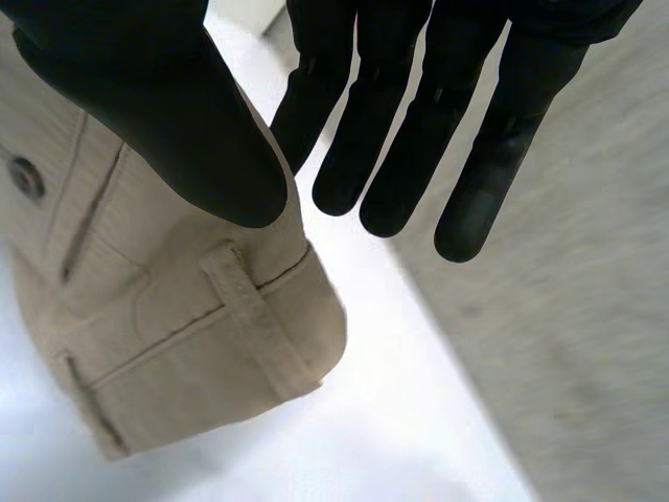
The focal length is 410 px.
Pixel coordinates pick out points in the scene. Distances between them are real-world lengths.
Measured point to point, the spot at pixel (644, 274) and the spot at pixel (649, 128) are 19.0 cm apart.
In terms of distance to the camera, between the spot at pixel (644, 274) and the spot at pixel (27, 333) the larger belongs to the spot at pixel (644, 274).
The photo places the spot at pixel (649, 128) at a depth of 52.5 cm.
The Euclidean distance from the spot at pixel (50, 401) to the spot at pixel (27, 333) measures 4.8 cm.
From the camera's viewpoint, the closer of the spot at pixel (50, 401) and the spot at pixel (388, 442) is the spot at pixel (50, 401).
The spot at pixel (276, 30) lies at a distance from the spot at pixel (653, 236) of about 80.7 cm.
